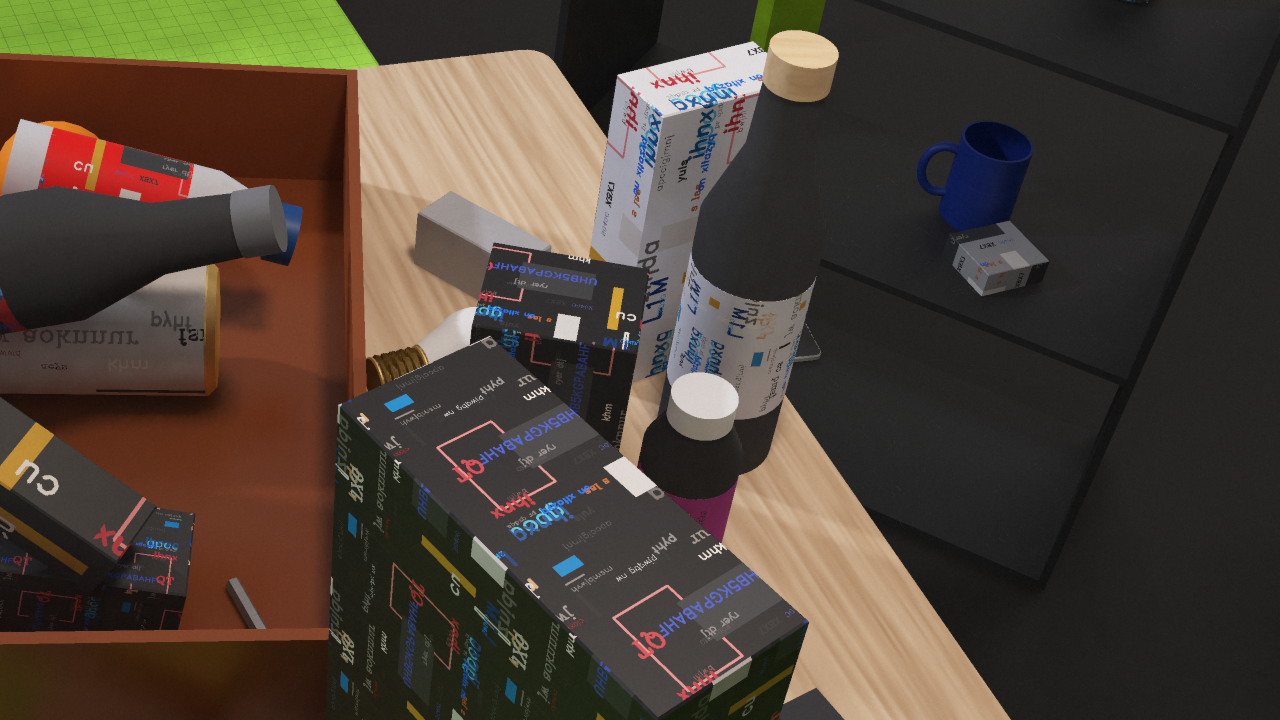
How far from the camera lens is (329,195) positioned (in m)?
1.01

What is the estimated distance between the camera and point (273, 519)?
818mm

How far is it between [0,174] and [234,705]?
13.67 inches

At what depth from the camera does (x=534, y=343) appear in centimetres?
76.0

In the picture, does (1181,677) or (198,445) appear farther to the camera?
(1181,677)

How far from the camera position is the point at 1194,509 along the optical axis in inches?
83.06

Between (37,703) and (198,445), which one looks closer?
(37,703)

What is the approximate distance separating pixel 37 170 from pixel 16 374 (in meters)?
0.10

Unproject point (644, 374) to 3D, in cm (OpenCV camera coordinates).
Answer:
(0.2, 0.8, 92.8)

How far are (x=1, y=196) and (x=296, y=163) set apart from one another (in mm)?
255

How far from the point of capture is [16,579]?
27.66 inches

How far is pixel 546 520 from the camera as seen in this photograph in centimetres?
53.3

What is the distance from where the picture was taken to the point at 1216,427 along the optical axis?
87.78 inches

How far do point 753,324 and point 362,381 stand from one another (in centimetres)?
18.1

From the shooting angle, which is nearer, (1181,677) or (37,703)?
(37,703)

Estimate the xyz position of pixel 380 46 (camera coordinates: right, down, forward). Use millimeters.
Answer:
(-383, -463, 2610)

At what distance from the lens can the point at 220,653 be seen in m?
0.68
